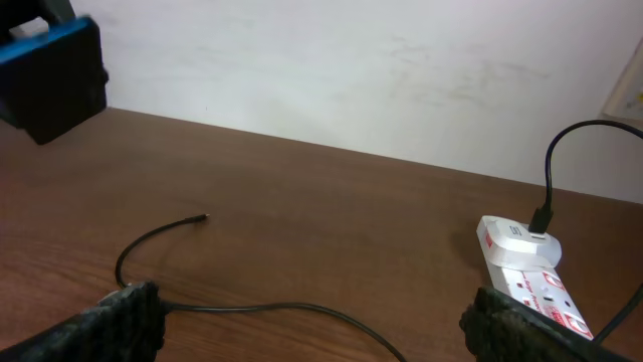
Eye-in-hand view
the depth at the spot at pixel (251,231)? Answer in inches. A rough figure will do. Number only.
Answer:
15
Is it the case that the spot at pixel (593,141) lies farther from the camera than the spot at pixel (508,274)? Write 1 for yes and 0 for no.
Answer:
1
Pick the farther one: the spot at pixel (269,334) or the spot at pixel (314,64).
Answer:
spot at pixel (314,64)
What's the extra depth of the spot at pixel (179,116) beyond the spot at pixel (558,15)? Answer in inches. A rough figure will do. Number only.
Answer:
8
